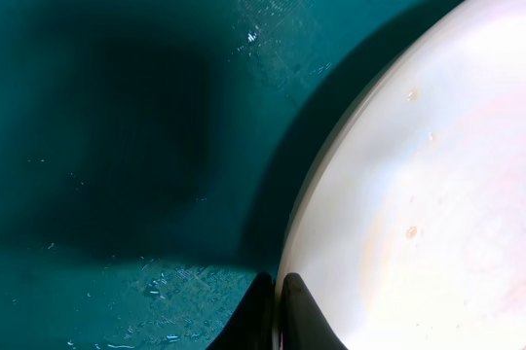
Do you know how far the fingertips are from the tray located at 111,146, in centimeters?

6.1 cm.

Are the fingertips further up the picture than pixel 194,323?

Yes.

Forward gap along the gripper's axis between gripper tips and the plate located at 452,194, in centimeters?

2.4 cm.

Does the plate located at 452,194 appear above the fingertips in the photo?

Yes.

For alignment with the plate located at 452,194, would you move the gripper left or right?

Right.

